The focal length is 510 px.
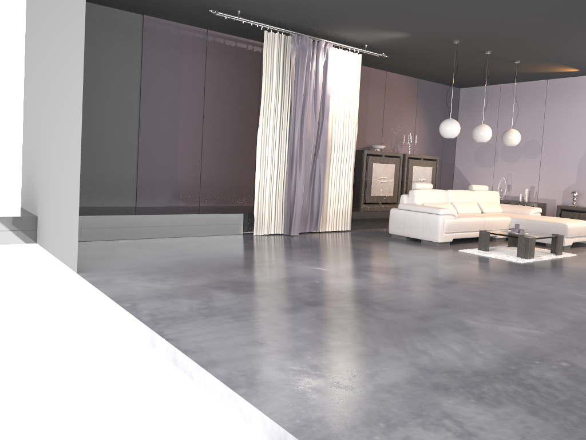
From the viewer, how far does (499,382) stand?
8.19ft

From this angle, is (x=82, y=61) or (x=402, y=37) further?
(x=402, y=37)

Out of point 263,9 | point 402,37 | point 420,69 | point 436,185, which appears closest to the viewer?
point 263,9

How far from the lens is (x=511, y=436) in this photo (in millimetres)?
1986

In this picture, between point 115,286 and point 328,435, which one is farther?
point 115,286

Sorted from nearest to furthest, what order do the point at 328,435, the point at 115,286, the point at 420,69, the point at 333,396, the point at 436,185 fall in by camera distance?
the point at 328,435
the point at 333,396
the point at 115,286
the point at 420,69
the point at 436,185

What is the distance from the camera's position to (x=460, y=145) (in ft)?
38.1

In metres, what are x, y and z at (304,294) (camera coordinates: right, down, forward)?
(0.09, 0.79, 4.02)

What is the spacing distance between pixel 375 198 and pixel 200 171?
3534mm

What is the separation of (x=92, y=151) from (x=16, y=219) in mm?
1671

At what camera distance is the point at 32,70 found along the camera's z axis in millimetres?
5879

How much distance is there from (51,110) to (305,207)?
3.72m

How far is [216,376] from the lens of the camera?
2388 mm

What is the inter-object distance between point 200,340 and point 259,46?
634 centimetres

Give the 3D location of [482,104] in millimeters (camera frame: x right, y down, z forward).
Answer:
(4178, -1994, 11198)

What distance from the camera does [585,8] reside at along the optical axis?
5842 millimetres

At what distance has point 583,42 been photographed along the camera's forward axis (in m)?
7.23

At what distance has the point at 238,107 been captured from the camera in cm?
815

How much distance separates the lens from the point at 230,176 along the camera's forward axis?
8.15m

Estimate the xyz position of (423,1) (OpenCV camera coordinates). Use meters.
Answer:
(1.52, -2.25, 5.90)

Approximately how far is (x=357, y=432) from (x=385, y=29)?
623cm

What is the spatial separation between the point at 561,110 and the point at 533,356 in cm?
835

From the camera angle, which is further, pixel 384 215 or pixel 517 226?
pixel 384 215
